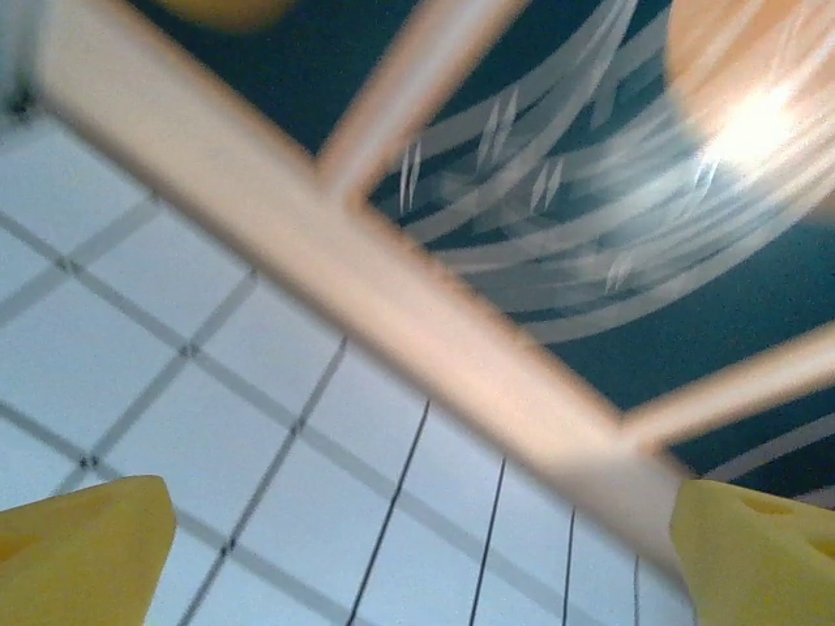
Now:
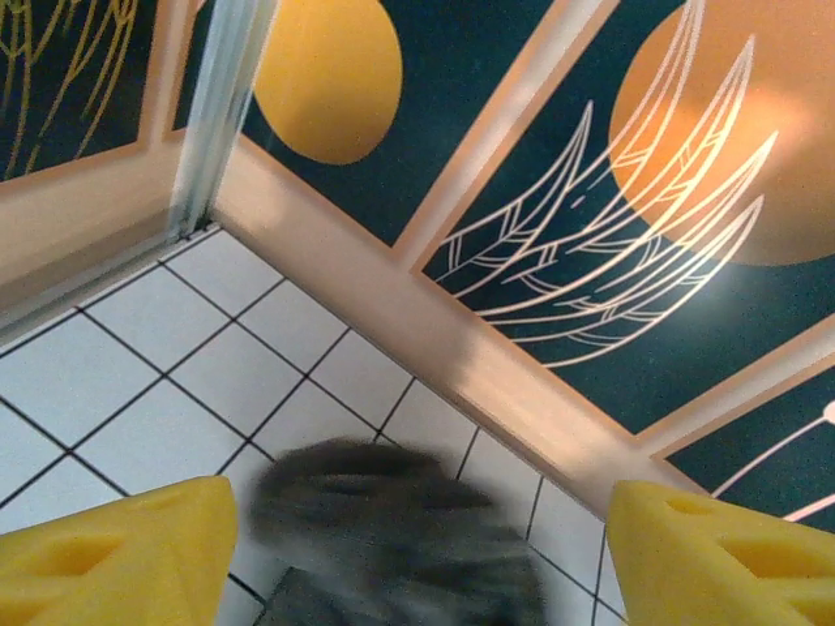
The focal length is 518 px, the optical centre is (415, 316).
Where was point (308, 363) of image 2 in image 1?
[193, 330]
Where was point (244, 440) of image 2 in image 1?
[83, 461]
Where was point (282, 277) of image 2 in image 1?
[154, 199]
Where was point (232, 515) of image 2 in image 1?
on the gripper
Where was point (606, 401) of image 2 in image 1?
[593, 379]
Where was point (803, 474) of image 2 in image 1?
[814, 468]
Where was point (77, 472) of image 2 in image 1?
out of view
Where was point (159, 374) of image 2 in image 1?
out of view
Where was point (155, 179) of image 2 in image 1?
out of view
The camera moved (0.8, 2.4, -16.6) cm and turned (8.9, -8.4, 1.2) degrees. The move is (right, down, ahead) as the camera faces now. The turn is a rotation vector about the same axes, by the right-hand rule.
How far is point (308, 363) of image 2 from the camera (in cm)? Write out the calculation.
Match in image 1: (193, 330)
Lens distortion: small
Without the rotation = (193, 330) rotated by (-8.9, 8.4, -1.2) degrees = (277, 413)
Parallax in y = 413 - 363 = 50 px
Pixels from centre = 413 - 316 = 97 px
Depth = (focal length * move down - pixels from centre * move ahead) / parallax = (518 * 2.4 - 97 * (-16.6)) / 50 = (1243.2 - (-1610.2)) / 50 = 2853.4 / 50 = 57.1 cm
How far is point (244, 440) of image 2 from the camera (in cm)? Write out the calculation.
Match in image 1: (83, 461)
Lens distortion: small
Without the rotation = (83, 461) rotated by (-8.9, 8.4, -1.2) degrees = (171, 543)
Parallax in y = 543 - 440 = 103 px
Pixels from centre = 543 - 316 = 227 px
Depth = (focal length * move down - pixels from centre * move ahead) / parallax = (518 * 2.4 - 227 * (-16.6)) / 103 = (1243.2 - (-3768.2)) / 103 = 5011.4 / 103 = 48.7 cm
